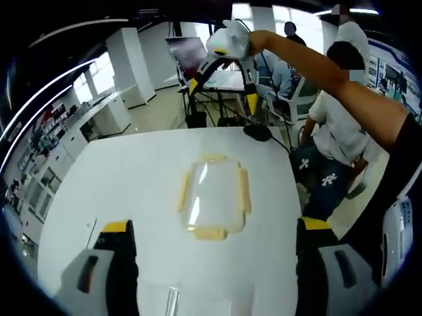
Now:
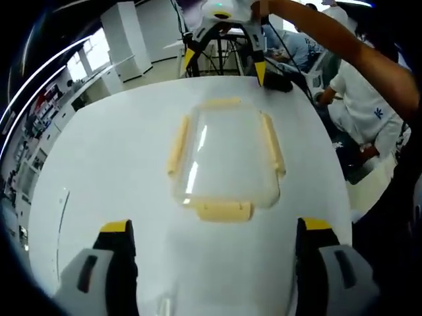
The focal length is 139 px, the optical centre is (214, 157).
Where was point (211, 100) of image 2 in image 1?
[205, 154]
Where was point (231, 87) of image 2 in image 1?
[220, 141]
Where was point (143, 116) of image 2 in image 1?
[155, 165]
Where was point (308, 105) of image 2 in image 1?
[281, 152]
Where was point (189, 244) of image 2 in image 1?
[189, 252]
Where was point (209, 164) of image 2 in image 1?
[202, 206]
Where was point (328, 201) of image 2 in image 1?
[282, 229]
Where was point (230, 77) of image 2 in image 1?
[221, 128]
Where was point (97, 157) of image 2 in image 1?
[120, 195]
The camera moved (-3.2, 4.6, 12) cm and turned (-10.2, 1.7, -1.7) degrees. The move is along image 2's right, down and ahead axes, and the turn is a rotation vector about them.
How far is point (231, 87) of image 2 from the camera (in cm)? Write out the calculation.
In image 1: (220, 141)
Lens distortion: too large to triangulate
Depth ≈ 32.6 cm
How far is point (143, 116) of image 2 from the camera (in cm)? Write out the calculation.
In image 1: (155, 165)
Lens distortion: too large to triangulate
Depth ≈ 29.9 cm
